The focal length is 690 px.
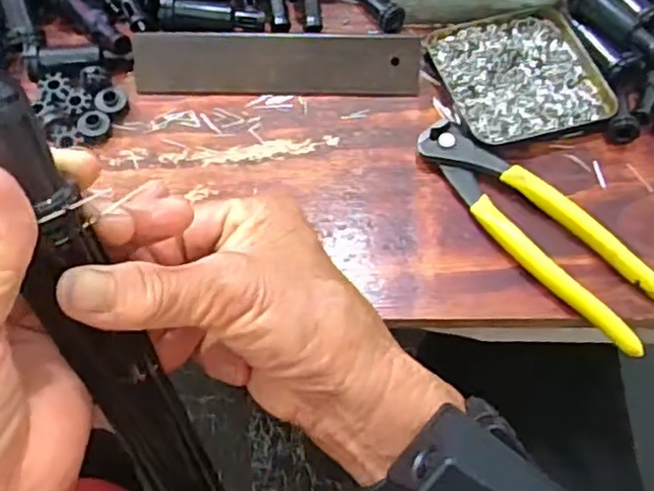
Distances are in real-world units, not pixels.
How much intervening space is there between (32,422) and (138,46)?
0.266 metres

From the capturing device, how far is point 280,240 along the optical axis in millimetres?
266

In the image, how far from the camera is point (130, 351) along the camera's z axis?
0.865 ft

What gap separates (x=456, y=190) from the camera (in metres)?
0.398

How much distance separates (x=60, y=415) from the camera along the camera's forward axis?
0.242 m

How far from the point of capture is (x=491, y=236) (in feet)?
1.278

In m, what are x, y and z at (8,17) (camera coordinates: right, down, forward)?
(-0.198, -0.142, 0.427)

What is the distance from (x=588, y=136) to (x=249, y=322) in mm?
278

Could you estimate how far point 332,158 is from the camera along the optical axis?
413 millimetres

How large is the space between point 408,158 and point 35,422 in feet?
0.844

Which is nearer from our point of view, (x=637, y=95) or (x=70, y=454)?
(x=70, y=454)

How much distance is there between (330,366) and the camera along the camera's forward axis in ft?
0.804

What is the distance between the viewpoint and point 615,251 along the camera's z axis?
0.374 meters

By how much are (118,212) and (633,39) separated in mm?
338

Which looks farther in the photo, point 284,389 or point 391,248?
point 391,248

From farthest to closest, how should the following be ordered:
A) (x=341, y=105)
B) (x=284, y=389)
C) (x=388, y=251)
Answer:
(x=341, y=105)
(x=388, y=251)
(x=284, y=389)

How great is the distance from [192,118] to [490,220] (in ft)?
0.621

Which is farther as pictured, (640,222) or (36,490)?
(640,222)

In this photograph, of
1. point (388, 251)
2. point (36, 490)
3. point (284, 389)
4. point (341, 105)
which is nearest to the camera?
point (36, 490)

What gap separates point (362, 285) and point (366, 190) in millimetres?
58

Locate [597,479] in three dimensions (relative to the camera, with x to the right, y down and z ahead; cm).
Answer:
(20.6, 17.8, 52.4)

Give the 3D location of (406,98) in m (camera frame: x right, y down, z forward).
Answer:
(0.050, -0.093, 0.434)

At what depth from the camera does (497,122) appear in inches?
16.39
